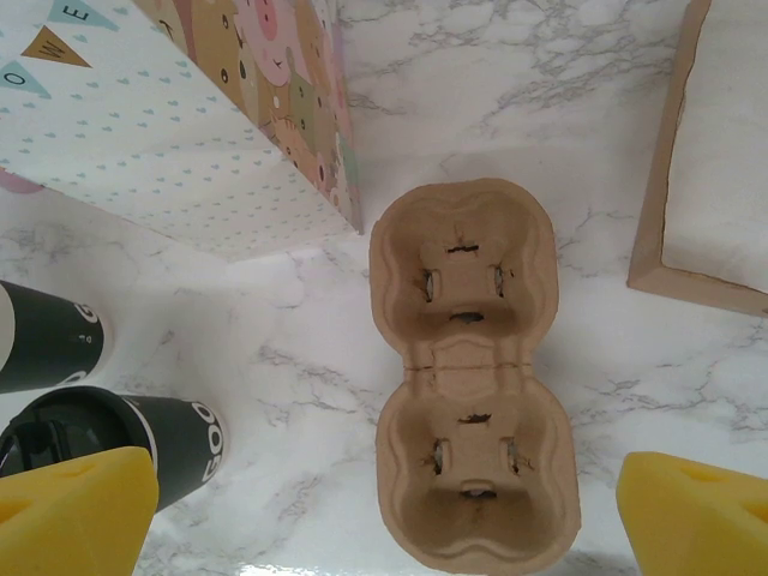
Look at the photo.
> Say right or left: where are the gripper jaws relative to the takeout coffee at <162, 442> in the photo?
right
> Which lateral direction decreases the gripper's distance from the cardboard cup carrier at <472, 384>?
right
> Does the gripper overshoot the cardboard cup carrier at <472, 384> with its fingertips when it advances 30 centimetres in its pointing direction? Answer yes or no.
Yes.
